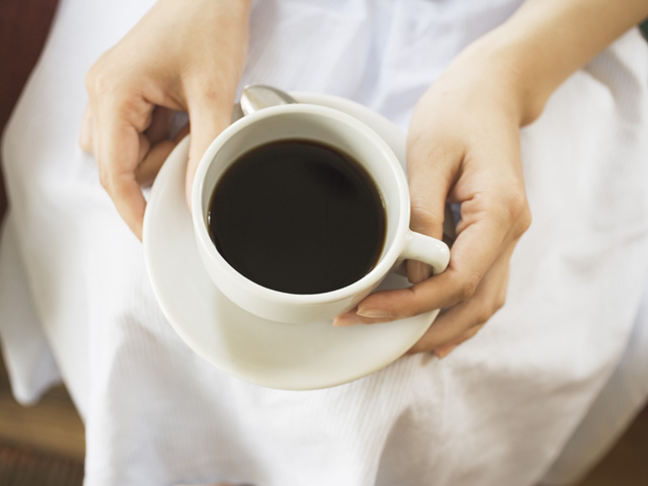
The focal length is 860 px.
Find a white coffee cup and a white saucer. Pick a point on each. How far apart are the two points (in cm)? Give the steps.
White coffee cup: at (357, 151), depth ≈ 40.6 cm
White saucer: at (249, 330), depth ≈ 40.5 cm
Offset in the image plane ≈ 9.8 cm
Depth offset = 40.6 − 40.5 = 0.1 cm
Total distance = √(offset in the image plane² + depth offset²) = √(9.8² + 0.1²) = 9.8 cm
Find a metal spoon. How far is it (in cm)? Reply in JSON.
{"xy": [262, 97], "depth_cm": 41.2}
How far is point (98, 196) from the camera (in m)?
0.469
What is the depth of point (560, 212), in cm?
48.4
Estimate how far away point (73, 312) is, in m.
0.534
